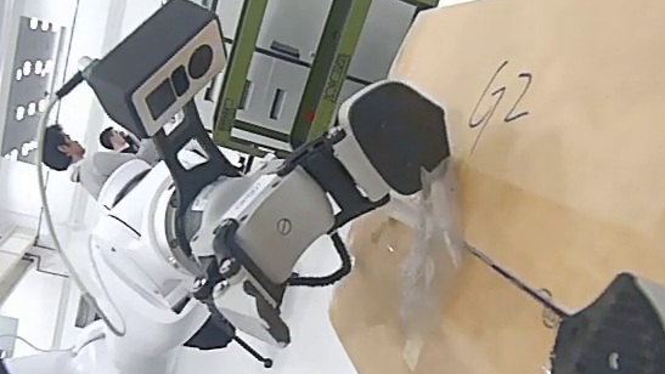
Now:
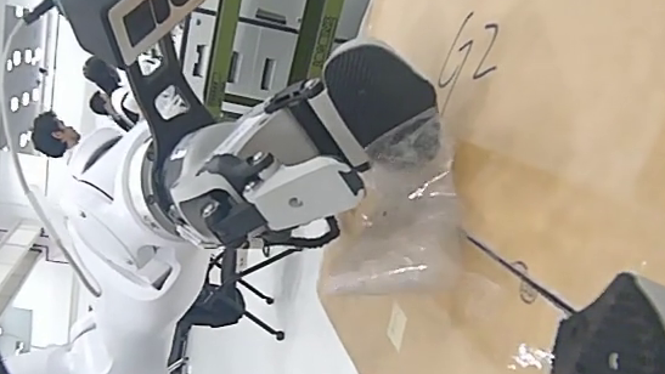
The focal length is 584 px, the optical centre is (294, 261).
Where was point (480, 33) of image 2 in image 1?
[513, 81]
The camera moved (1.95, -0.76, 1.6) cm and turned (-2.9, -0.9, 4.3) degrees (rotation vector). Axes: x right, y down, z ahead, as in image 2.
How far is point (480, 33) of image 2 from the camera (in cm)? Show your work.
In image 1: (513, 81)
Lens distortion: small
With the camera's turn undone = (513, 81) rotated by (2.9, 0.9, -4.3) degrees = (512, 30)
Disparity in x = 512 - 480 = 32 px
Pixels from centre = 512 - 294 = 218 px
Depth = (focal length * move right - pixels from centre * move ahead) / disparity = (584 * 1.95 - 218 * 1.6) / 32 = (1138.8 - 348.8) / 32 = 790 / 32 = 24.7 cm
